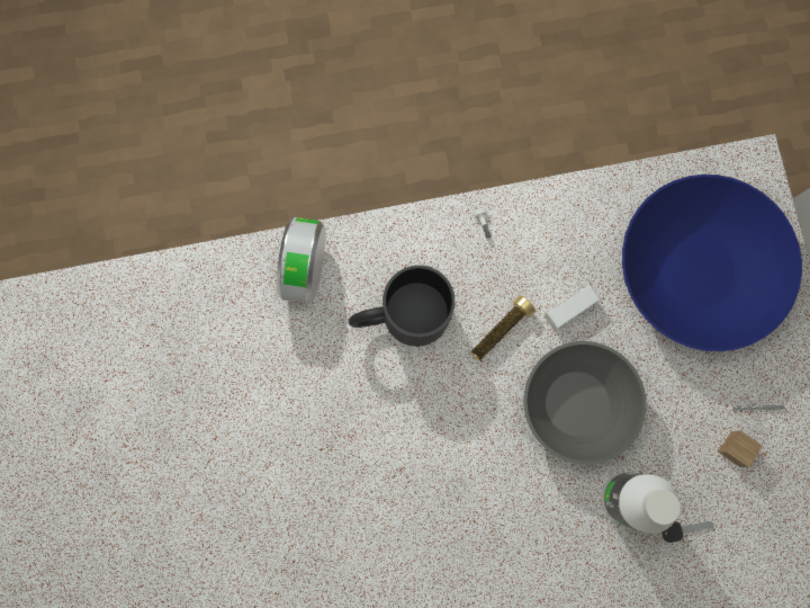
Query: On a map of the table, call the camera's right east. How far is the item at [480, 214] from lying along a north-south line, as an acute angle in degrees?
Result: 21
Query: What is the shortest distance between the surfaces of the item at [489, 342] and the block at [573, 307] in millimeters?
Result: 11
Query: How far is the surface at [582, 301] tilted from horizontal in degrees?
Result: 0
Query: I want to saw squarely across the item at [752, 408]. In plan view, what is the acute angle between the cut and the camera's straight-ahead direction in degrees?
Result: 2
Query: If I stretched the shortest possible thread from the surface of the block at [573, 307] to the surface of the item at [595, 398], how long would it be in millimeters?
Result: 25
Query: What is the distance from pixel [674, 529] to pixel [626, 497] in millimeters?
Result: 119
